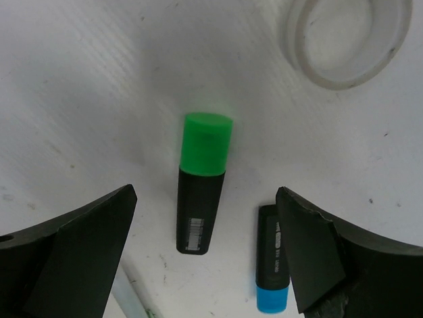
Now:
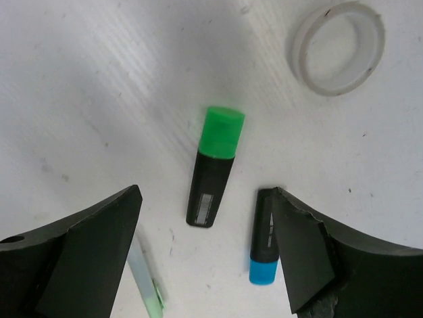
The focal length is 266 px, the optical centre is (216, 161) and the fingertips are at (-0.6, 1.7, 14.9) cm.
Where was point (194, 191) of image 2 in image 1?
[181, 215]
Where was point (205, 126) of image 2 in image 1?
[184, 138]
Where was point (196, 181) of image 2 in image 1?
[182, 203]
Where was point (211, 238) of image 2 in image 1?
[208, 263]
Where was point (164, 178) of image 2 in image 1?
[145, 201]
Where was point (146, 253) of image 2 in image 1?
[136, 282]
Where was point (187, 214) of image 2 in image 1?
[177, 240]
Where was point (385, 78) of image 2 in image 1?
[412, 60]
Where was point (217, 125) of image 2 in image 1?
[199, 137]
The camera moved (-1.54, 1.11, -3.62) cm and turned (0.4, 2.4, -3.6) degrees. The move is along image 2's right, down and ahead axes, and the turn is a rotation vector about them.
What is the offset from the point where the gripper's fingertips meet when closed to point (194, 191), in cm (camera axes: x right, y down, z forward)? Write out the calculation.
Same point in image 1: (181, 215)
Lens distortion: small
Without the rotation = (181, 215) rotated by (-0.4, -2.4, 3.6) degrees = (166, 215)
Parallax in x = 166 - 194 = -28 px
Pixels from centre = 166 - 216 = -50 px
Depth = (focal length × move right - pixels from centre × move ahead) / parallax = (266 × (-1.54) - (-50) × (-3.62)) / (-28) = (-409.64 - 181) / (-28) = -590.64 / (-28) = 21.1 cm
Right of the camera = (x - centre x) × depth / focal length = (194 - 216) × 21.1 / 266 = -1.7 cm
Down from the camera = (y - centre y) × depth / focal length = (191 - 161) × 21.1 / 266 = 2.4 cm
Offset = (right, down, depth) - fingertips = (-1.7, 2.4, 21.1) - (-0.6, 1.7, 14.9) = (-1.1, 0.7, 6.2) cm
If I closed now, would that point be between the fingertips? no
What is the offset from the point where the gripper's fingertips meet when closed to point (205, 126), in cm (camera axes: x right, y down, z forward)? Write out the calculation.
Same point in image 1: (184, 138)
Lens distortion: small
Without the rotation = (184, 138) rotated by (-0.4, -2.4, 3.6) degrees = (174, 137)
Parallax in x = 174 - 205 = -31 px
Pixels from centre = 174 - 216 = -42 px
Depth = (focal length × move right - pixels from centre × move ahead) / parallax = (266 × (-1.54) - (-42) × (-3.62)) / (-31) = (-409.64 - 152.04) / (-31) = -561.68 / (-31) = 18.1 cm
Right of the camera = (x - centre x) × depth / focal length = (205 - 216) × 18.1 / 266 = -0.7 cm
Down from the camera = (y - centre y) × depth / focal length = (126 - 161) × 18.1 / 266 = -2.4 cm
Offset = (right, down, depth) - fingertips = (-0.7, -2.4, 18.1) - (-0.6, 1.7, 14.9) = (-0.1, -4.1, 3.2) cm
If I closed now, would that point be between the fingertips? no
